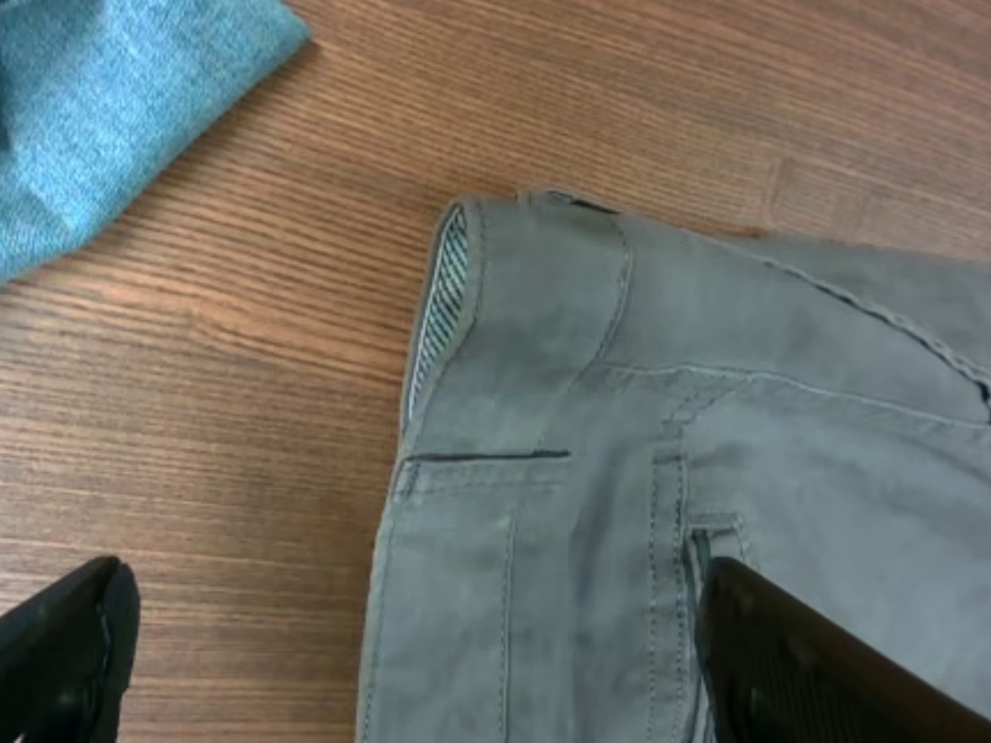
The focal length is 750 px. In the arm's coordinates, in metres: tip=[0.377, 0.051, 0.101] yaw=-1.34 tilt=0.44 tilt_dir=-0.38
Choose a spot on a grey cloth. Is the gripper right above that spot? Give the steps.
Grey cloth: pixel (851, 417)
Spot straight below the gripper: (309, 413)
Offset right in the image: about 0.185 m
Offset up in the image: about -0.009 m
Image right, in the arm's axes = (cos(yaw), sin(yaw)) = (cos(-1.34), sin(-1.34)) = (0.229, -0.973)
Image up, in the arm's axes = (-sin(yaw), cos(yaw)) = (0.973, 0.229)
Move = offset right * image right + offset up * image up = 0.185 * (0.229, -0.973) + (-0.009) * (0.973, 0.229) = (0.034, -0.182) m
New position = tip + move = (0.377, 0.051) + (0.034, -0.182) = (0.411, -0.131) m
Length of the move = sqrt(0.034^2 + (-0.182)^2) = 0.185 m
Lined up (within 0.02 m)? 0.185 >= 0.02, so no
